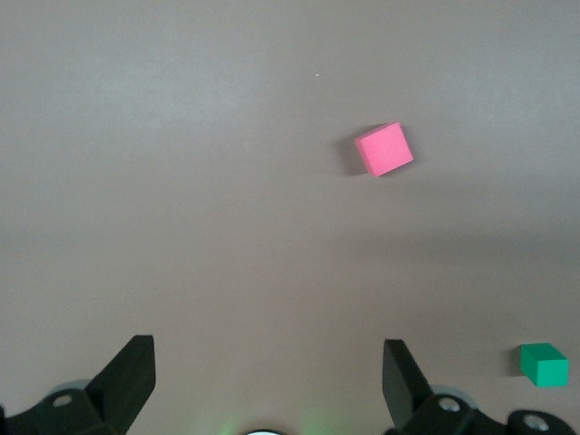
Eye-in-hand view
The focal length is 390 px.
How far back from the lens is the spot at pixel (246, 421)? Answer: About 72.5 cm from the camera.
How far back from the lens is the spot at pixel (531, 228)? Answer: Around 62.9 cm.
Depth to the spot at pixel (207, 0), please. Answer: 57.2 cm, roughly.
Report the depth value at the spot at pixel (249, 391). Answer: Its depth is about 71.1 cm.
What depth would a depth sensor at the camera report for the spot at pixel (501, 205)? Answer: 62.3 cm, roughly.
